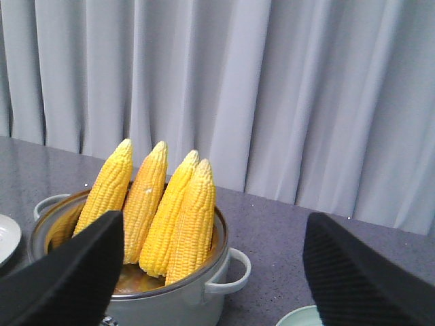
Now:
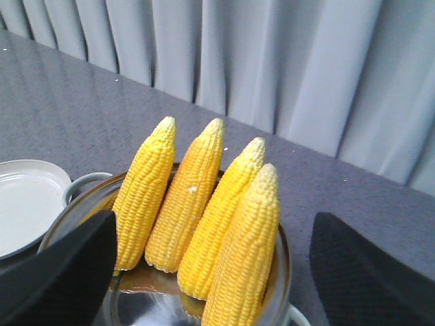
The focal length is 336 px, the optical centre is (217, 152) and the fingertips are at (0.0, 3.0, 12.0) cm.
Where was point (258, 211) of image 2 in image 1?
[201, 187]
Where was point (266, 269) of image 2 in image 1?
[210, 228]
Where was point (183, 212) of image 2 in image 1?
[141, 209]
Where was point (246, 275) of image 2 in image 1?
[197, 232]
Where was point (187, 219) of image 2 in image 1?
[145, 215]
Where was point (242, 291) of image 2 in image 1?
[196, 245]
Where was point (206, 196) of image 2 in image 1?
[158, 197]
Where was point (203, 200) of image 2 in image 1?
[156, 200]
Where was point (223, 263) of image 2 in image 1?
[180, 231]
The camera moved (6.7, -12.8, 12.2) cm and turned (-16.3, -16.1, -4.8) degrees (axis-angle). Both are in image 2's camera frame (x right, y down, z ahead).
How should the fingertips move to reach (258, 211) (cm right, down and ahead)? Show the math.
Match in image 1: (201, 187)
Lens distortion: small
With the camera's turn undone = (201, 187) rotated by (16.3, 16.1, 4.8) degrees = (299, 92)
Disparity in y = 92 - 211 = -119 px
Pixels from centre = 92 - 152 = -60 px
Depth = (focal length * move down - pixels from centre * move ahead) / disparity = (336 * (-12.8) - (-60) * 12.2) / (-119) = (-4300.8 - (-732)) / (-119) = -3568.8 / (-119) = 30.0 cm
Right of the camera = (x - centre x) * depth / focal length = (258 - 217) * 30.0 / 336 = 3.7 cm
Down from the camera = (y - centre y) * depth / focal length = (211 - 152) * 30.0 / 336 = 5.3 cm
From the fingertips = (right, down, depth) - fingertips = (3.7, 5.3, 30.0) - (0.0, 3.0, 12.0) = (3.7, 2.3, 18.0) cm
Between the fingers? no
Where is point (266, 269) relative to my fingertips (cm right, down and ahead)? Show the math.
Match in image 1: (210, 228)
Lens distortion: small
With the camera's turn undone = (210, 228) rotated by (16.3, 16.1, 4.8) degrees = (304, 135)
Disparity in y = 135 - 269 = -134 px
Pixels from centre = 135 - 152 = -17 px
Depth = (focal length * move down - pixels from centre * move ahead) / disparity = (336 * (-12.8) - (-17) * 12.2) / (-134) = (-4300.8 - (-207.4)) / (-134) = -4093.4 / (-134) = 30.5 cm
Right of the camera = (x - centre x) * depth / focal length = (266 - 217) * 30.5 / 336 = 4.4 cm
Down from the camera = (y - centre y) * depth / focal length = (269 - 152) * 30.5 / 336 = 10.6 cm
From the fingertips = (right, down, depth) - fingertips = (4.4, 10.6, 30.5) - (0.0, 3.0, 12.0) = (4.4, 7.6, 18.5) cm
Between the fingers? no
